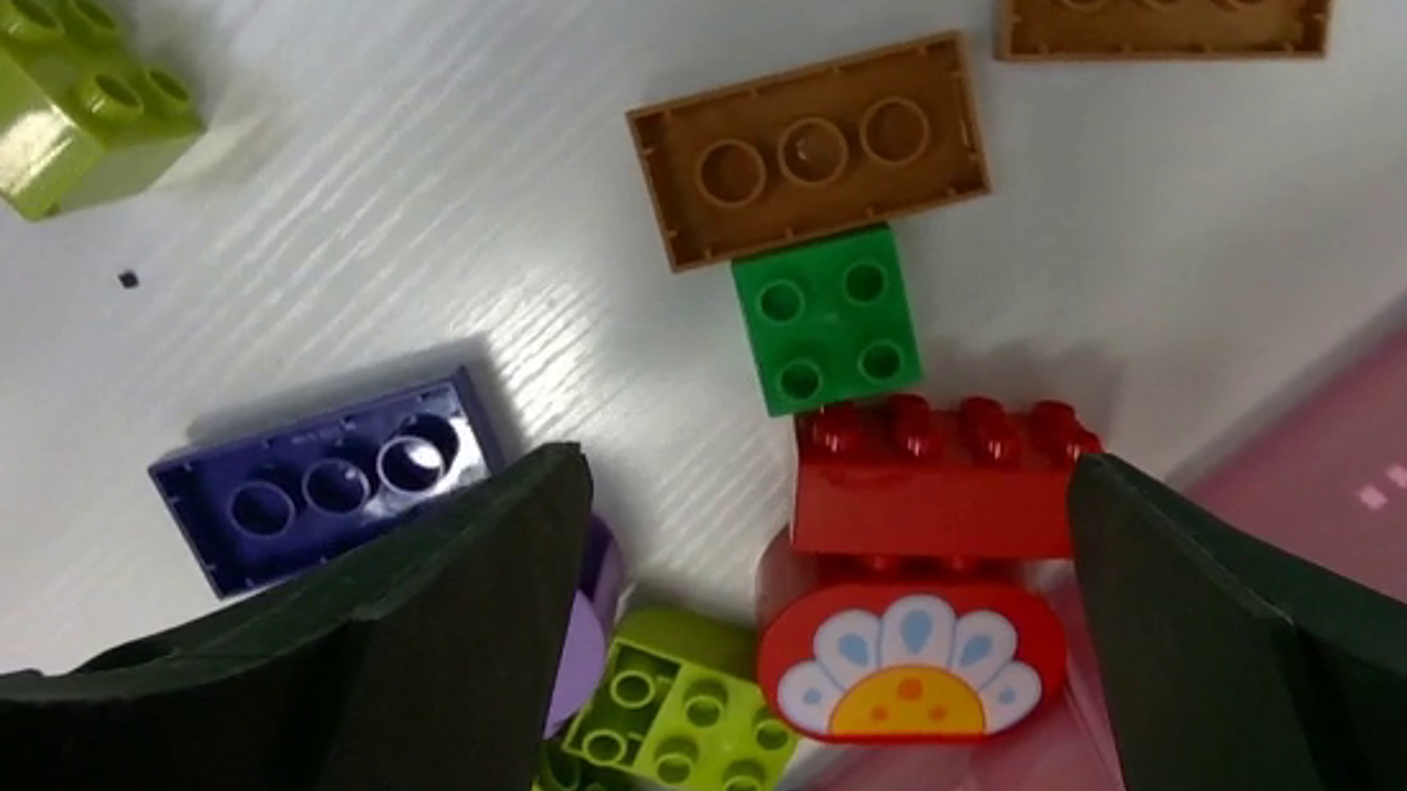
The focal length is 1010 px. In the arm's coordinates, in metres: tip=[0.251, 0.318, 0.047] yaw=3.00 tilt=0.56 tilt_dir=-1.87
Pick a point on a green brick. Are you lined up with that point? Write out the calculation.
Green brick: at (832, 318)
Where the gripper would land: (796, 380)
Gap right in the picture ≈ 0.006 m
Gap up in the picture ≈ 0.012 m
Picture right, in the arm's axes = (cos(yaw), sin(yaw)) = (cos(3.00), sin(3.00)) = (-0.990, 0.141)
Picture up, in the arm's axes = (-sin(yaw), cos(yaw)) = (-0.141, -0.990)
Move = gap right × picture right + gap up × picture up = 0.006 × (-0.990, 0.141) + 0.012 × (-0.141, -0.990) = (-0.008, -0.011) m
Target = tip + move = (0.251, 0.318) + (-0.008, -0.011) = (0.243, 0.307) m
Length of the move = √((-0.008)² + (-0.011)²) = 0.014 m
Lined up (within 0.02 m)? 0.014 < 0.02, so yes
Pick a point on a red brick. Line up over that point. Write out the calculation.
Red brick: at (935, 479)
Where the gripper would land: (796, 380)
Gap right in the picture ≈ 0.025 m
Gap up in the picture ≈ -0.017 m
Picture right, in the arm's axes = (cos(yaw), sin(yaw)) = (cos(3.00), sin(3.00)) = (-0.990, 0.141)
Picture up, in the arm's axes = (-sin(yaw), cos(yaw)) = (-0.141, -0.990)
Move = gap right × picture right + gap up × picture up = 0.025 × (-0.990, 0.141) + (-0.017) × (-0.141, -0.990) = (-0.022, 0.020) m
Target = tip + move = (0.251, 0.318) + (-0.022, 0.020) = (0.229, 0.338) m
Length of the move = √((-0.022)² + 0.020²) = 0.030 m
Lined up to begin with (within 0.02 m)? 0.030 ≥ 0.02, so no
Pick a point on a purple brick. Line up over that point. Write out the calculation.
Purple brick: at (321, 485)
Where the gripper would land: (796, 380)
Gap right in the picture ≈ -0.098 m
Gap up in the picture ≈ -0.023 m
Picture right, in the arm's axes = (cos(yaw), sin(yaw)) = (cos(3.00), sin(3.00)) = (-0.990, 0.141)
Picture up, in the arm's axes = (-sin(yaw), cos(yaw)) = (-0.141, -0.990)
Move = gap right × picture right + gap up × picture up = -0.098 × (-0.990, 0.141) + (-0.023) × (-0.141, -0.990) = (0.100, 0.009) m
Target = tip + move = (0.251, 0.318) + (0.100, 0.009) = (0.351, 0.327) m
Length of the move = √(0.100² + 0.009²) = 0.100 m
Lined up to begin with (within 0.02 m)? 0.100 ≥ 0.02, so no
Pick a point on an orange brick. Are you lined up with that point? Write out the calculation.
Orange brick: at (809, 152)
Where the gripper would land: (796, 380)
Gap right in the picture ≈ 0.004 m
Gap up in the picture ≈ 0.042 m
Picture right, in the arm's axes = (cos(yaw), sin(yaw)) = (cos(3.00), sin(3.00)) = (-0.990, 0.141)
Picture up, in the arm's axes = (-sin(yaw), cos(yaw)) = (-0.141, -0.990)
Move = gap right × picture right + gap up × picture up = 0.004 × (-0.990, 0.141) + 0.042 × (-0.141, -0.990) = (-0.010, -0.041) m
Target = tip + move = (0.251, 0.318) + (-0.010, -0.041) = (0.241, 0.277) m
Length of the move = √((-0.010)² + (-0.041)²) = 0.042 m
Lined up (within 0.02 m)? 0.042 ≥ 0.02, so no
